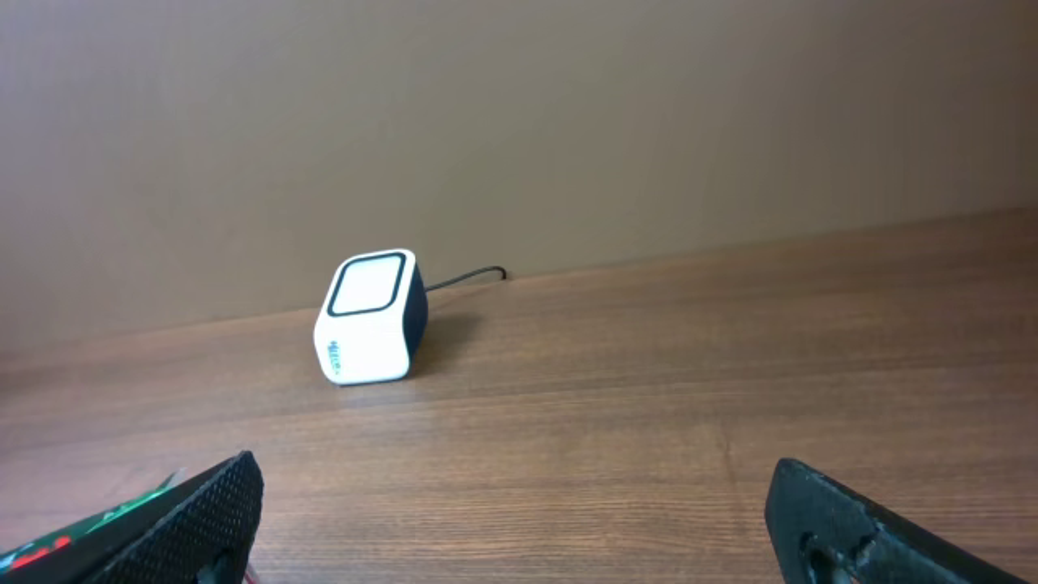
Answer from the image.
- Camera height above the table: 0.26 meters
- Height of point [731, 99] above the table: 0.16 meters
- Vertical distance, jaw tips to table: 0.19 meters
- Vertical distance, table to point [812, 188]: 0.06 meters
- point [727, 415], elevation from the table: 0.00 meters
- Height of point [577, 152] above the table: 0.14 meters
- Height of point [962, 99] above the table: 0.12 meters
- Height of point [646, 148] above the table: 0.13 meters
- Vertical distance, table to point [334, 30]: 0.31 meters
